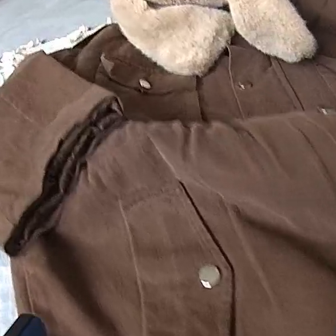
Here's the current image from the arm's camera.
The depth gap between the large brown jacket near (263,214) and the farther point (213,83) is 15.2cm.
Looking at point (155,226) and the cream fur collar near (205,8), what sits nearer the lens is point (155,226).
Weighing point (305,38) against point (92,274) for camera distance, the nearer is point (92,274).
The range from the camera to point (139,79) is 38.0cm.
The range from the camera to point (185,18) is 38.6cm.
The range from the camera to point (226,79) is 36.6cm.
